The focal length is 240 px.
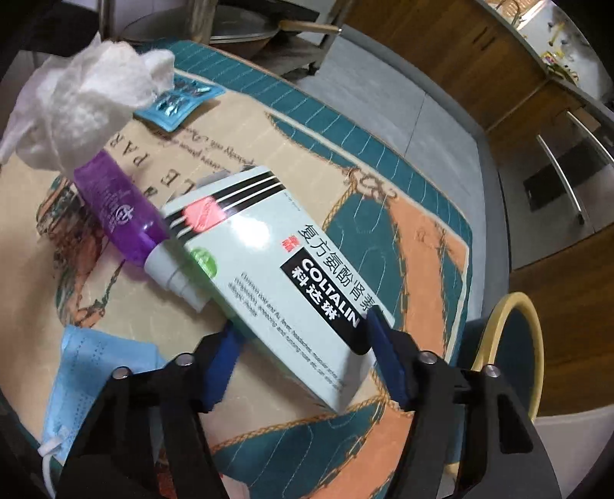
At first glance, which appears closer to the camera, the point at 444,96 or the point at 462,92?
the point at 462,92

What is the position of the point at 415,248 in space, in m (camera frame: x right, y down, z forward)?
(0.091, -0.005, 0.185)

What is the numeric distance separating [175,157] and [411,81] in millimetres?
1493

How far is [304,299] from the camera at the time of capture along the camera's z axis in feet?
0.35

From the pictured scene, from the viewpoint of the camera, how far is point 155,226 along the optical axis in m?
0.10

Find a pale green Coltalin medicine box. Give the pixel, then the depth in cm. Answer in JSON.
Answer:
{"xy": [276, 269], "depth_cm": 10.6}

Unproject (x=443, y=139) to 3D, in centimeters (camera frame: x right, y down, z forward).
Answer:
(61.3, -51.3, 84.8)

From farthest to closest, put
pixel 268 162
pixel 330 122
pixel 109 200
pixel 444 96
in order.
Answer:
pixel 444 96 → pixel 330 122 → pixel 268 162 → pixel 109 200

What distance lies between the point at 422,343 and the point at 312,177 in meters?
0.15

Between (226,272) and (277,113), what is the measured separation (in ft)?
0.54

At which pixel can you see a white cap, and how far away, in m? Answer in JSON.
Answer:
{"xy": [174, 272], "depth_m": 0.098}

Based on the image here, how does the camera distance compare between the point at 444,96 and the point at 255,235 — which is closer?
the point at 255,235

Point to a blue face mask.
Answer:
(100, 369)

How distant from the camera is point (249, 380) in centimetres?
11.2

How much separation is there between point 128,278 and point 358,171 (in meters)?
0.19

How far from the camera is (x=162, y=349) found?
0.10 m

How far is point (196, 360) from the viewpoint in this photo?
73 millimetres

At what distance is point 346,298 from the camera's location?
0.12 meters

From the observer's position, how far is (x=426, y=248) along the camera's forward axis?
18.9cm

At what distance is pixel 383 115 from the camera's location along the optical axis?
703 millimetres
